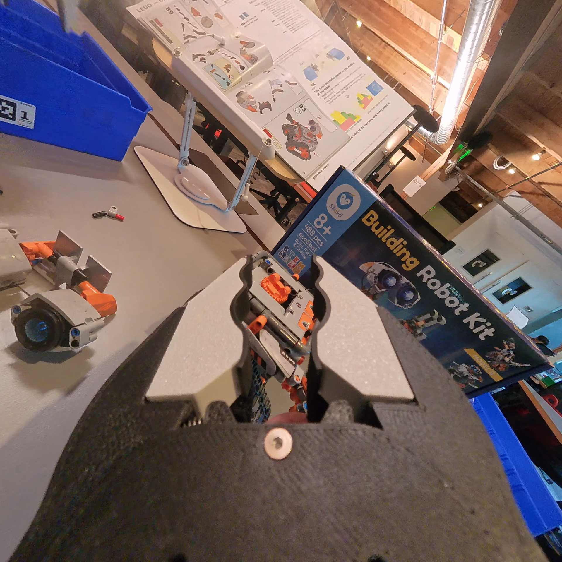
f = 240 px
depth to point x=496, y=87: 296.8 cm
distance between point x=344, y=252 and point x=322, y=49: 40.4 cm
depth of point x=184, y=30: 38.4 cm
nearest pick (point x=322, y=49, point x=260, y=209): Point x=322, y=49
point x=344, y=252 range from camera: 32.9 cm
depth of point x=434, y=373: 6.9 cm
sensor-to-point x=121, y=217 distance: 30.8 cm
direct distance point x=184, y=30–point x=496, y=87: 436.0 cm
